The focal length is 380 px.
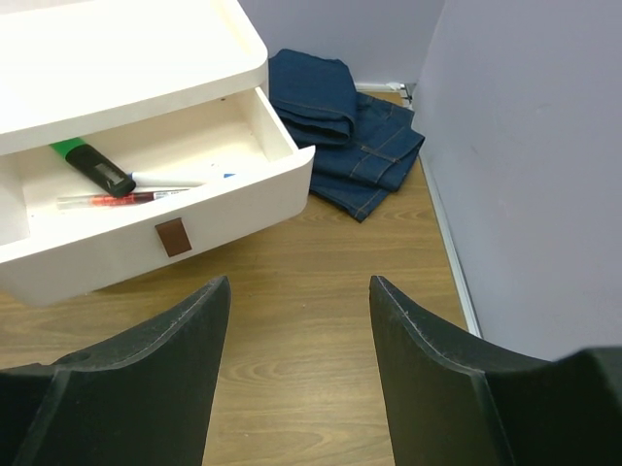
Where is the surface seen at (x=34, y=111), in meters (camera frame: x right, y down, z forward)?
(-0.216, -0.096, 0.291)

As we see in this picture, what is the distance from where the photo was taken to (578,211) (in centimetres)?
38.3

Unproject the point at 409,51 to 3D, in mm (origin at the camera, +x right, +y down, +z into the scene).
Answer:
(182, -347, 717)

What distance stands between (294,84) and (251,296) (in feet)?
1.19

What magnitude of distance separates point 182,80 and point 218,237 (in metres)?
0.14

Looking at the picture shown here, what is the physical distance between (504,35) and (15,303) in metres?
0.71

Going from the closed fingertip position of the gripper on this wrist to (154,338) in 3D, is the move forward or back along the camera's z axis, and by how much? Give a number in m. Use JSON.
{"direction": "back", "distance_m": 0.062}

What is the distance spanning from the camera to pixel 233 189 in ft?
0.98

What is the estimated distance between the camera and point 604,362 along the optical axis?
1.34 inches

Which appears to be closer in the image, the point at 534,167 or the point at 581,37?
the point at 581,37

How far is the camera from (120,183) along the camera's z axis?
345 millimetres

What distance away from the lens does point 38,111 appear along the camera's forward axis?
29.2cm

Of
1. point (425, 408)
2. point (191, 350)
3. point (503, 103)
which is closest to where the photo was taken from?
point (425, 408)

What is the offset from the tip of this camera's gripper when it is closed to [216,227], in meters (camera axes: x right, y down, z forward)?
(-0.078, -0.026, 0.179)

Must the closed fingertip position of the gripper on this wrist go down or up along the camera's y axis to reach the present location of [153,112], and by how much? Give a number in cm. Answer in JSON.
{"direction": "up", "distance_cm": 12.5}

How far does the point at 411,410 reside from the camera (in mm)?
87

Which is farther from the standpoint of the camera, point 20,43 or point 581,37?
point 581,37

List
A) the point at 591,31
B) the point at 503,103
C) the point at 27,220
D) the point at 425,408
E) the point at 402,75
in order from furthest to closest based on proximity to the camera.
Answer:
the point at 402,75
the point at 503,103
the point at 591,31
the point at 27,220
the point at 425,408

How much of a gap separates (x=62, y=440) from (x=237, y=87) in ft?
1.12

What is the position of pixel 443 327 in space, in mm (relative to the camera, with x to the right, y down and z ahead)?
(32, 22, 92)

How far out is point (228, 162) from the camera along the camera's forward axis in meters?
0.39

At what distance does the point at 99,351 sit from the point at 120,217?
0.730ft

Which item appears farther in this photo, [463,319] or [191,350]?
[463,319]

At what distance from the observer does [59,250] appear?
0.27 m

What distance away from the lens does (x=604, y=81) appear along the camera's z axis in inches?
13.86

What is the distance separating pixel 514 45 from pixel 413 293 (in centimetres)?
34.2

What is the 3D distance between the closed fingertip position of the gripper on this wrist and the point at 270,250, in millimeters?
382
